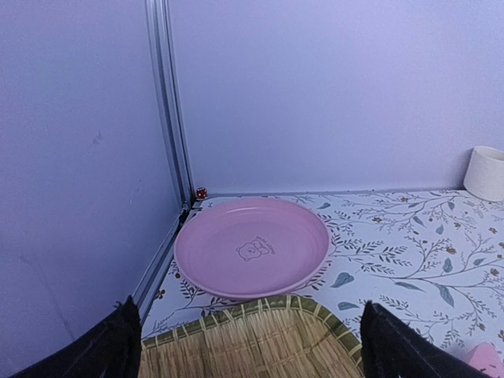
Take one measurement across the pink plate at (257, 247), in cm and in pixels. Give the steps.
True size ≈ 19.1 cm
Opposite edges: (174, 257), (329, 239)
Apparent size = √((329 - 174)² + (257 - 239)²) = 156 px
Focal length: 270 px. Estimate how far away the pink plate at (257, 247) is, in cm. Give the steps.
Depth = focal length × true size / apparent size = 270 × 19.1 / 156 = 33.1 cm
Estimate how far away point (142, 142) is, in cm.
39.2
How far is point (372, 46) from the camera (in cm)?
38.3
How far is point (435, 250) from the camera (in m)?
0.303
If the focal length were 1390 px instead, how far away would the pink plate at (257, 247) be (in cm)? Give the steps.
Depth = focal length × true size / apparent size = 1390 × 19.1 / 156 = 170.2 cm
